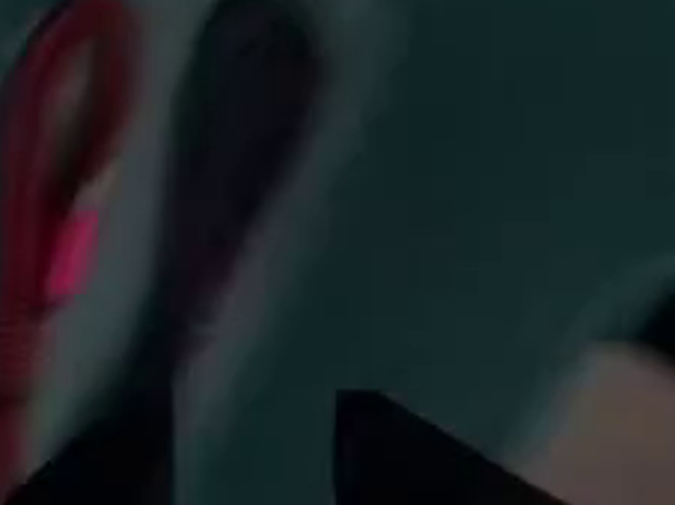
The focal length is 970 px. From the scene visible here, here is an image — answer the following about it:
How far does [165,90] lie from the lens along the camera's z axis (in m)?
0.187

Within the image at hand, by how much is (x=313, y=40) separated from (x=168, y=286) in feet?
0.195

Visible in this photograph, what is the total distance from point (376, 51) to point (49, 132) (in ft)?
0.221

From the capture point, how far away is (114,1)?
0.175m

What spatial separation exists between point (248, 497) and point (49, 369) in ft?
0.165

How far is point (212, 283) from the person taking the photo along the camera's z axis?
206 millimetres

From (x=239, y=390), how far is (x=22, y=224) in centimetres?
6.1

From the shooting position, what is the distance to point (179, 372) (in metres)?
0.211

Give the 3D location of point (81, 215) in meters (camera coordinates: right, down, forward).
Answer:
(-0.051, -0.007, 0.187)

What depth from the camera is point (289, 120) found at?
20.0 cm

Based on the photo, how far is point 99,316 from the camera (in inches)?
7.87

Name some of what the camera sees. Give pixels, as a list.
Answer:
- magenta cable (31, 248)

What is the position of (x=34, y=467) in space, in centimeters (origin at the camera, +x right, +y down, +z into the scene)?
(-6.7, 4.8, 20.5)

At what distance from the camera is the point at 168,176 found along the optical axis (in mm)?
194

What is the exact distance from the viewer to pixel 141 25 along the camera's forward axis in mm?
180
